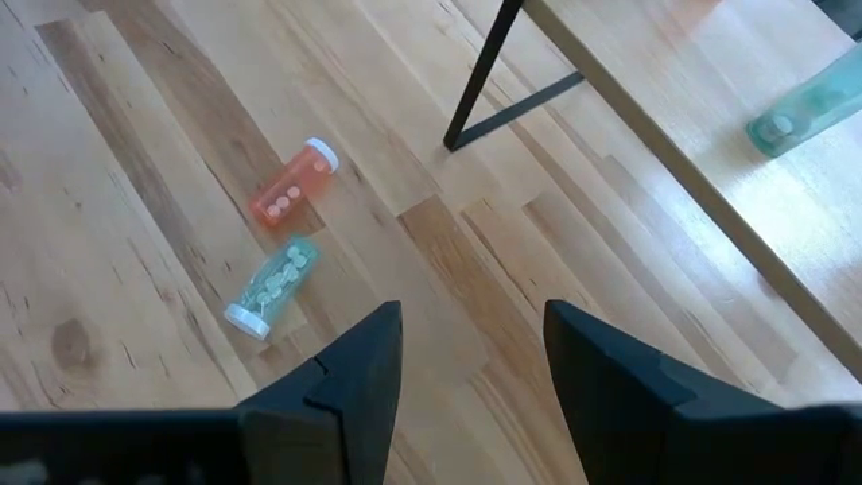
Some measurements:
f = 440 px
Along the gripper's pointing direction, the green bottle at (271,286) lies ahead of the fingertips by 13.8 cm.
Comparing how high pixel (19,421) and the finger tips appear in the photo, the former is lower.
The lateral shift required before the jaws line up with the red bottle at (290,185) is 11.4 cm left.
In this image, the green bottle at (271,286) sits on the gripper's left.
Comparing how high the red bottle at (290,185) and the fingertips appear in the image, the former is higher.
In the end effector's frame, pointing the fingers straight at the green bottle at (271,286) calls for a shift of 11.1 cm left and 5.8 cm down.
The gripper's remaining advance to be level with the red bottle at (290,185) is 19.8 cm.
